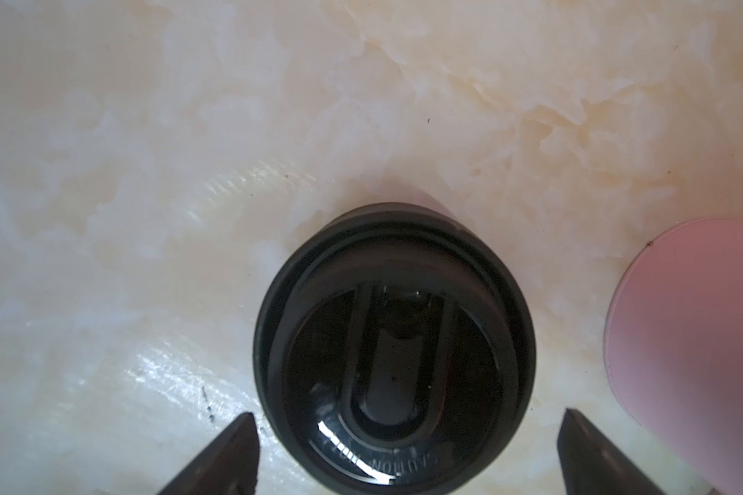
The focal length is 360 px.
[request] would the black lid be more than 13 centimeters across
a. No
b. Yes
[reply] a.
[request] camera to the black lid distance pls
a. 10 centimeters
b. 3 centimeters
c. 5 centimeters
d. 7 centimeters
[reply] a.
